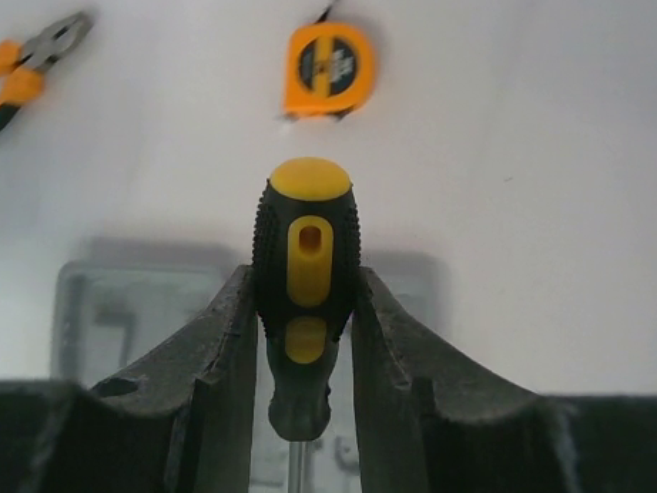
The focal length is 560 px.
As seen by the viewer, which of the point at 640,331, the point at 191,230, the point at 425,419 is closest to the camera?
the point at 425,419

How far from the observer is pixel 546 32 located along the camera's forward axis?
13.72 inches

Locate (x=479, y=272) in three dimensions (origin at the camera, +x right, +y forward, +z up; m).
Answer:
(0.094, 0.351, -0.016)

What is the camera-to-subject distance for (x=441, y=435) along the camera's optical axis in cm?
4.9

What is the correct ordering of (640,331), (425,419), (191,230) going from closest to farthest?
(425,419) < (640,331) < (191,230)

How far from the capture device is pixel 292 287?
4.95 inches

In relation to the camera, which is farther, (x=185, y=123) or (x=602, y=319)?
(x=185, y=123)

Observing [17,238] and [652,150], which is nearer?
[652,150]

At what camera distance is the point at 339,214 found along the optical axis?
0.395 ft

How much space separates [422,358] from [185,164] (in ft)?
1.074

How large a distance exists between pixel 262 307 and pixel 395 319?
1.50 inches

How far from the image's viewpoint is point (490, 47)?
1.160 ft

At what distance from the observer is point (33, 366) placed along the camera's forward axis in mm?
399

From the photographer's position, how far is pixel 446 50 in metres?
0.358

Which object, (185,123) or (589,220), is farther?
(185,123)

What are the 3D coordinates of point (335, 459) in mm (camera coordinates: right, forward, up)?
(4, 346, -129)

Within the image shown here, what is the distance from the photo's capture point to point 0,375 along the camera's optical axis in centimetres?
40.3

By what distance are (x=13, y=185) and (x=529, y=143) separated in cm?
36.8

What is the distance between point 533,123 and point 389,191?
9.9 centimetres

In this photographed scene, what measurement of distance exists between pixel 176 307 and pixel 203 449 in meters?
0.332

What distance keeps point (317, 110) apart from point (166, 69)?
12.2 centimetres

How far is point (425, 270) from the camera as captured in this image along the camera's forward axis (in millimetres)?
356

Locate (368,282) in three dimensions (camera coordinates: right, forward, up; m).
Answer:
(0.009, 0.128, -0.008)
